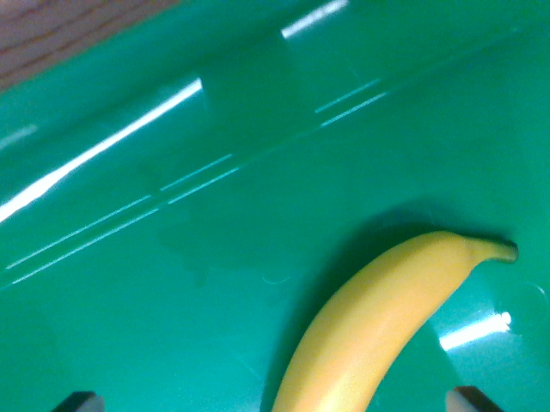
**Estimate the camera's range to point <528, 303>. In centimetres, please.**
Somewhere near 24.0 centimetres.

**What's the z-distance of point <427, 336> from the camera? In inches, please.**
9.4 inches.

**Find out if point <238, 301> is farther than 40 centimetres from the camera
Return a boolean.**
false

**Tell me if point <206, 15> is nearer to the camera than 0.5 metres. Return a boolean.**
true

